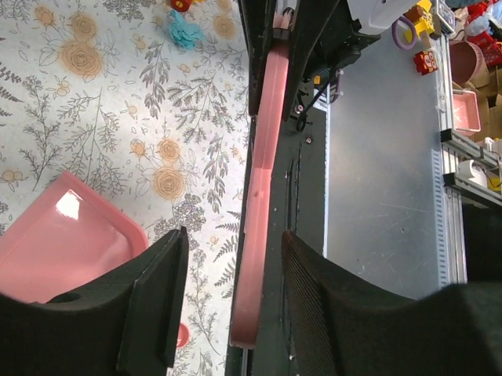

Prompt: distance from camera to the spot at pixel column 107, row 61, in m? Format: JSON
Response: {"estimate_m": 0.392}

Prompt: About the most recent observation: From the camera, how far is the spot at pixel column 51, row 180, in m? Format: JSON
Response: {"estimate_m": 0.338}

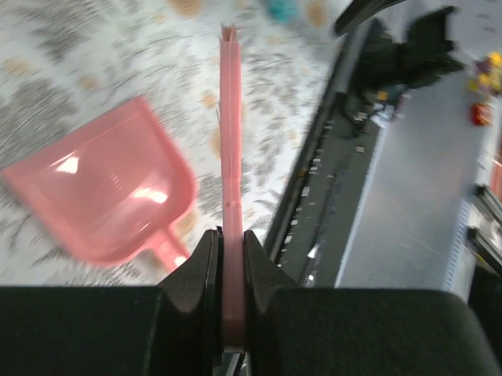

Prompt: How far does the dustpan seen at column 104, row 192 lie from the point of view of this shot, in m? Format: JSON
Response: {"estimate_m": 0.323}

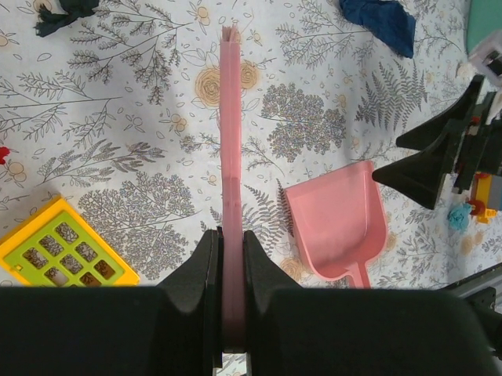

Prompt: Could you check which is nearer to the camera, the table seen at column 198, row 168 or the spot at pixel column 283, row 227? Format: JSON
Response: {"estimate": "table seen at column 198, row 168"}

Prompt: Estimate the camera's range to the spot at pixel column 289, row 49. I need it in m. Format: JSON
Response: {"estimate_m": 0.384}

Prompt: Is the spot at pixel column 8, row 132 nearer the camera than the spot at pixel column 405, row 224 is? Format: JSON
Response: {"estimate": true}

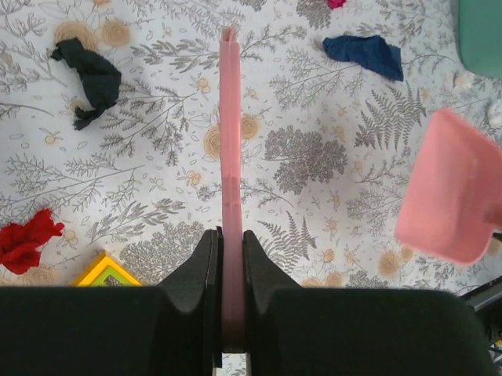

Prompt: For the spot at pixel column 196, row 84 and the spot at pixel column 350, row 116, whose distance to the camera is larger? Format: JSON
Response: {"estimate": "spot at pixel column 350, row 116"}

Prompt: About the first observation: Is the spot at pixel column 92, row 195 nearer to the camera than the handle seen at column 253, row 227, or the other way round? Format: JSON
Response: {"estimate": "handle seen at column 253, row 227"}

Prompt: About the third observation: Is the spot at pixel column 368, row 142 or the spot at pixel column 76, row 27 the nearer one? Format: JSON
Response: {"estimate": "spot at pixel column 76, row 27"}

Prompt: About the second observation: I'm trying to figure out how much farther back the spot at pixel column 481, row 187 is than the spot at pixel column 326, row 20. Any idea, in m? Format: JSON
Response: {"estimate_m": 0.298}

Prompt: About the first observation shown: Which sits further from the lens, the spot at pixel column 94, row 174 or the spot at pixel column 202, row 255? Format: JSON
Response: {"estimate": "spot at pixel column 202, row 255"}

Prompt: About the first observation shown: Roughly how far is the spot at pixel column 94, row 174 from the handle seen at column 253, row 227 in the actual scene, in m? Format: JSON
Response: {"estimate_m": 0.287}

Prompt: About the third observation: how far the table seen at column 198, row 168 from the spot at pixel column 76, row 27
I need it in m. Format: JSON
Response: {"estimate_m": 0.162}

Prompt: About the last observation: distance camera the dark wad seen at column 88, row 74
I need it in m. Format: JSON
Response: {"estimate_m": 0.329}

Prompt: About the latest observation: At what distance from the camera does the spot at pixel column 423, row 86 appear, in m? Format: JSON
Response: {"estimate_m": 0.547}

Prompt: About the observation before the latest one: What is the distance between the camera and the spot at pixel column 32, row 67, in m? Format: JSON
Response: {"estimate_m": 0.262}

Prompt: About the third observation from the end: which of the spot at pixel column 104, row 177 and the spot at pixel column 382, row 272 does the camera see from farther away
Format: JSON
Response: {"estimate": "spot at pixel column 382, row 272"}

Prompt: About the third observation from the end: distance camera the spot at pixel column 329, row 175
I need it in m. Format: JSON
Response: {"estimate_m": 0.519}

